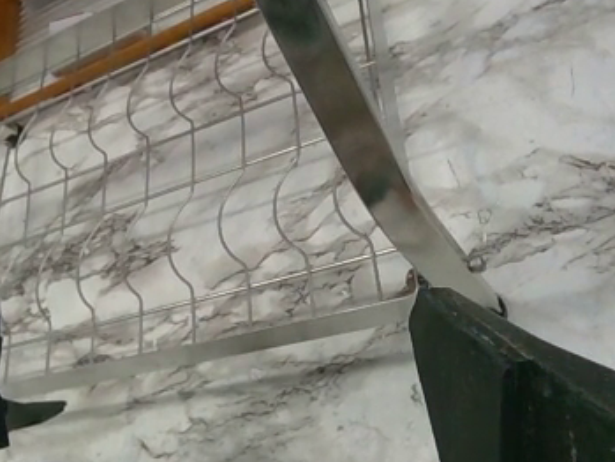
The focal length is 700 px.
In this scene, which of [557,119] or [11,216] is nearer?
[557,119]

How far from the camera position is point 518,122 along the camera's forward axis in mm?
415

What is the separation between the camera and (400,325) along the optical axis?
39.7cm

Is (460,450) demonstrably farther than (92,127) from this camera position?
No

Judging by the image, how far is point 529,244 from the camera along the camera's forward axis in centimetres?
38.4

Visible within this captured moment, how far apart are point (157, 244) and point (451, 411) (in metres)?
0.40

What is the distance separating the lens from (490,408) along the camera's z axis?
0.11 meters

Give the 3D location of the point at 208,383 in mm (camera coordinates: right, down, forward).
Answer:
(-63, 96, 436)

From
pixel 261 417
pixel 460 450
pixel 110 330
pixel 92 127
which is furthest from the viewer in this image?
pixel 92 127

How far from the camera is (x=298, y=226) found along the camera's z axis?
0.45m

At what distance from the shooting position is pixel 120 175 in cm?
54.6

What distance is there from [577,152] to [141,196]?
0.30 meters

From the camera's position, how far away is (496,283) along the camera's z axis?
0.38m

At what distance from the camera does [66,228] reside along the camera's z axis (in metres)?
0.55

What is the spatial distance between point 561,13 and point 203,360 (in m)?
0.30

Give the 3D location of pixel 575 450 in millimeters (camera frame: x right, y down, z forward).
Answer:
(31, 25, 84)
